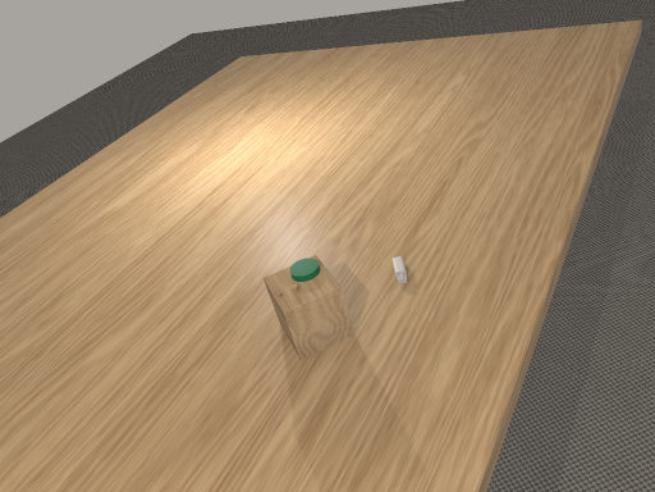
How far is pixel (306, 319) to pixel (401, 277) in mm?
159
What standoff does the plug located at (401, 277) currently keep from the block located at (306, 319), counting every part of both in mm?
88
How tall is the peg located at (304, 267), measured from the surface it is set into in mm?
9
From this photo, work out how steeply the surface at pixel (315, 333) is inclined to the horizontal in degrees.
90
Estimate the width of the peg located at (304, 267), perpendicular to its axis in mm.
37
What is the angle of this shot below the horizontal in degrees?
32
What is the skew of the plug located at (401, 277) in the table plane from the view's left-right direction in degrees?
88
